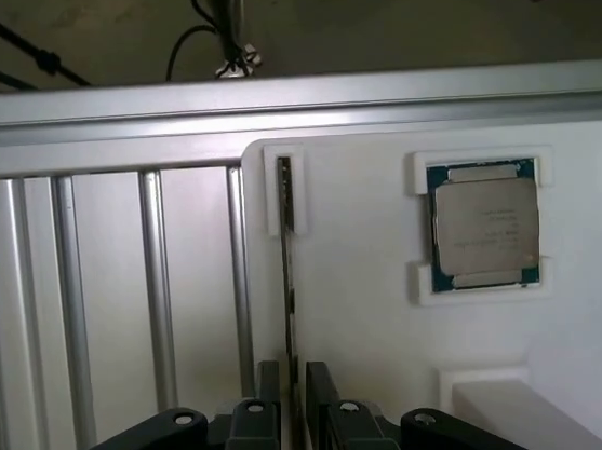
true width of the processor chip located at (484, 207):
4.4 cm.
